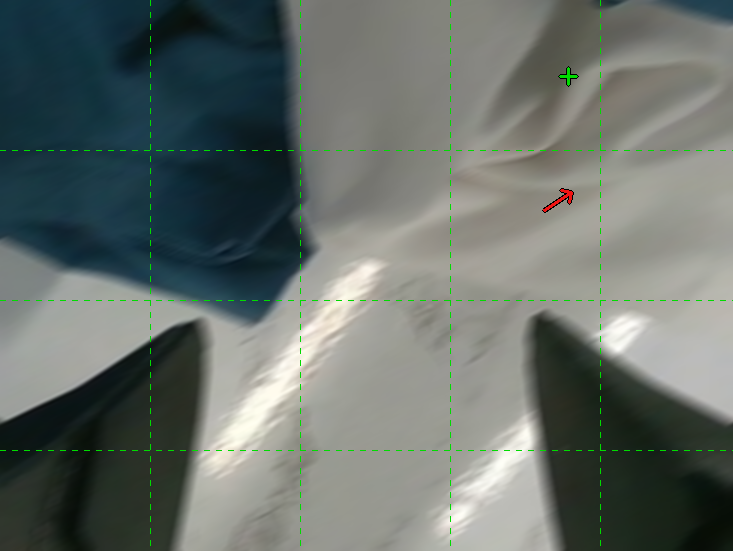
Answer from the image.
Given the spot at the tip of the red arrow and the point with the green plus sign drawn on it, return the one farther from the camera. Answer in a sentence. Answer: The spot at the tip of the red arrow is more distant.
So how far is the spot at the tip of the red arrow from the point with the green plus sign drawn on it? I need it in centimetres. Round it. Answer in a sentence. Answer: They're about 4cm apart.
